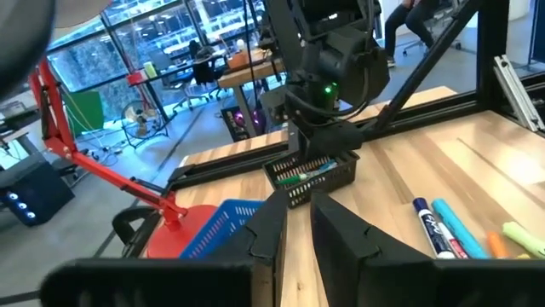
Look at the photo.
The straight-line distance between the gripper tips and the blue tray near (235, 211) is 37.1 centimeters.
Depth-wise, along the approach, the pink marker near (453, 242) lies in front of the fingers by 17.6 centimeters.
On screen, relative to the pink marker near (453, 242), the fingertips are higher.
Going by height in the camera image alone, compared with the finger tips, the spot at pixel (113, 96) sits higher.
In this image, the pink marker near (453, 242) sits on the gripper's right.
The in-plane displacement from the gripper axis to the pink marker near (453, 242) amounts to 20.3 centimeters right and 15.3 centimeters down.
